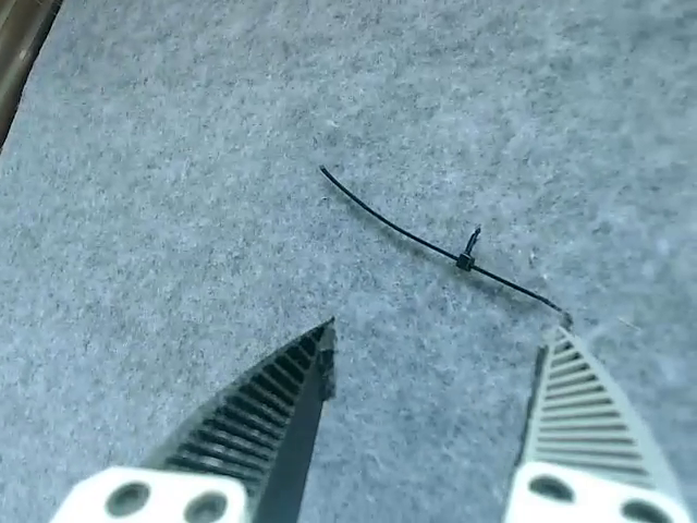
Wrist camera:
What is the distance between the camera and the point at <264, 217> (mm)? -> 214
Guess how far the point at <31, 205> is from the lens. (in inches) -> 12.7
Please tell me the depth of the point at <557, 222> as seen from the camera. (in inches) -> 5.9
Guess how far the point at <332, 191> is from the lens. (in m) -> 0.198
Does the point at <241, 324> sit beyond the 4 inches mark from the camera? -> yes
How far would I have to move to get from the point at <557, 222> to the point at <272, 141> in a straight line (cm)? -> 13.0
